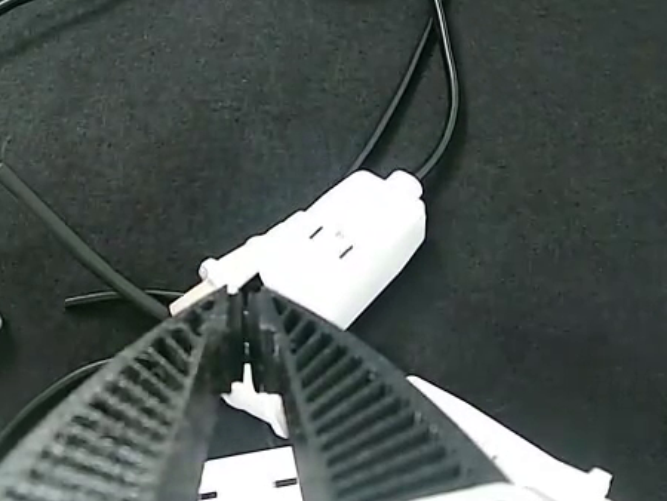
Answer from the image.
Roughly how far is the spot at x=267, y=408 from the spot at x=233, y=148 in the actual scene in centimeters? A rough figure will do. Answer: 9
In this picture, how far from the camera is the spot at x=154, y=252 in centimeters? A rough figure will do. Answer: 22
Okay, the spot at x=191, y=229 versus the spot at x=304, y=301: which one's closer to the camera? Answer: spot at x=304, y=301
distance from the spot at x=94, y=239 to the spot at x=304, y=301 in centimeters? A rough figure will do. Answer: 9
Depth estimate for the spot at x=94, y=239, please. Give it in centimeters. A rough figure will do. Answer: 23
Depth to the spot at x=233, y=148, please. Give it in centimeters. A rough figure will do. Answer: 24
What distance is the spot at x=483, y=252 from the camera at in centimeters? A rough figure will do. Answer: 22
From the camera, how far is the spot at x=267, y=408 in centimeters? A rough figure will do. Answer: 19
